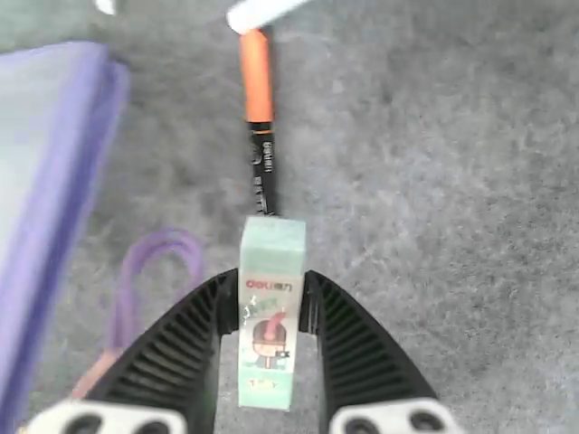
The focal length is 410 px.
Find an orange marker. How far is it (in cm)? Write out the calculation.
Position in the image: (254, 41)
Endpoints: (248, 123), (272, 121)
Size in pixels = sqrt((272 - 248)^2 + (123 - 121)^2) = 24 px
Physical size: about 1.2 cm
Depth = focal length * physical size / size in pixels = 410 * 1.2 / 24 = 20.5 cm
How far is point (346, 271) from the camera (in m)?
0.238
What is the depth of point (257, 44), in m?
0.189
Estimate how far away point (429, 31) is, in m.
0.194
